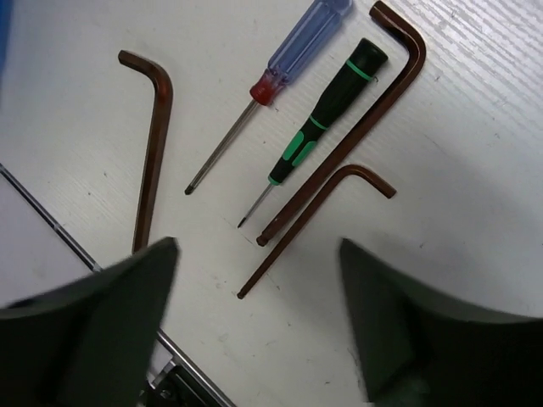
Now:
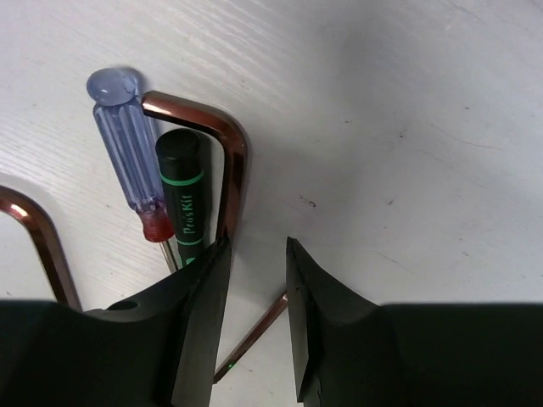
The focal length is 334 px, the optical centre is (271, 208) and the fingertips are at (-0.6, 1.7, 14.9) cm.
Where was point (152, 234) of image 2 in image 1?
[257, 91]
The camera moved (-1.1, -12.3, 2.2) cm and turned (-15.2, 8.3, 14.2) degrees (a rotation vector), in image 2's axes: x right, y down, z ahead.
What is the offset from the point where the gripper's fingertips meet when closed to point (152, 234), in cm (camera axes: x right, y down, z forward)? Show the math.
In image 1: (257, 91)
Lens distortion: small
With the camera's turn undone = (257, 91) rotated by (15.2, -8.3, -14.2) degrees = (157, -10)
Disparity in y = -10 - 234 = -244 px
Pixels from centre = -10 - 208 = -218 px
Depth = (focal length * move down - pixels from centre * move ahead) / disparity = (334 * (-12.3) - (-218) * 2.2) / (-244) = (-4108.2 - (-479.6)) / (-244) = -3628.6 / (-244) = 14.9 cm
Right of the camera = (x - centre x) * depth / focal length = (152 - 271) * 14.9 / 334 = -5.3 cm
Down from the camera = (y - centre y) * depth / focal length = (234 - 208) * 14.9 / 334 = 1.2 cm
Offset = (right, down, depth) - fingertips = (-5.3, 1.2, 14.9) - (-0.6, 1.7, 14.9) = (-4.7, -0.5, 0.0) cm
Between the fingers? maybe
